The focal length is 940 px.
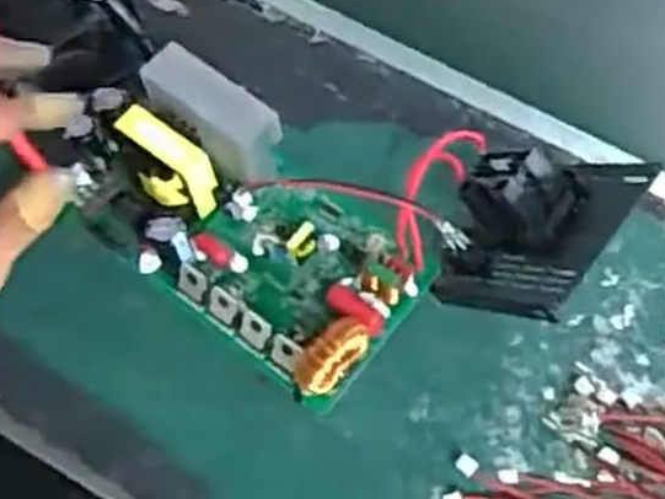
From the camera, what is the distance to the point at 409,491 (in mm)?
431

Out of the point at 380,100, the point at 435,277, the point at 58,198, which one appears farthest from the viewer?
the point at 380,100

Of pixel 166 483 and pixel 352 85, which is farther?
pixel 352 85

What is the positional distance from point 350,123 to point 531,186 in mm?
126

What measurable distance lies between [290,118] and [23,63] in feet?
0.465

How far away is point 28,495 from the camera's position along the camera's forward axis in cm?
65.7

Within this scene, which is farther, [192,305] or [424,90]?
[424,90]

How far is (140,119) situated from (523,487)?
251mm

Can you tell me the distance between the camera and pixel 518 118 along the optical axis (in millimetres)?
519

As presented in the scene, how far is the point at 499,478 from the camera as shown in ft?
1.400

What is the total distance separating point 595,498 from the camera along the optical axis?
16.69 inches

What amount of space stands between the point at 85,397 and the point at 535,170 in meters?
0.244

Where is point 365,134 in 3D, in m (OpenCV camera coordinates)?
(0.019, -0.063, 0.517)

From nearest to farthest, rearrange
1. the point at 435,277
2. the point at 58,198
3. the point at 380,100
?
the point at 58,198 → the point at 435,277 → the point at 380,100

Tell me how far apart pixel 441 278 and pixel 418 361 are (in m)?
0.043

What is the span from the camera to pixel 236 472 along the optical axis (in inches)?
17.27

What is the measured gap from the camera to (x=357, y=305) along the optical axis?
44.5 centimetres

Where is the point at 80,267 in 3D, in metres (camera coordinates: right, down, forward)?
(-0.127, 0.009, 0.479)

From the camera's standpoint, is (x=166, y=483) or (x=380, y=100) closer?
(x=166, y=483)

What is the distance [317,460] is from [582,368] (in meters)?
0.135

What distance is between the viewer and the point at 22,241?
0.429 meters

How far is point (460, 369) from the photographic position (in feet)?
1.487

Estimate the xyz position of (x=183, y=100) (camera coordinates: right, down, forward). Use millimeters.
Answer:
(-73, -73, 466)
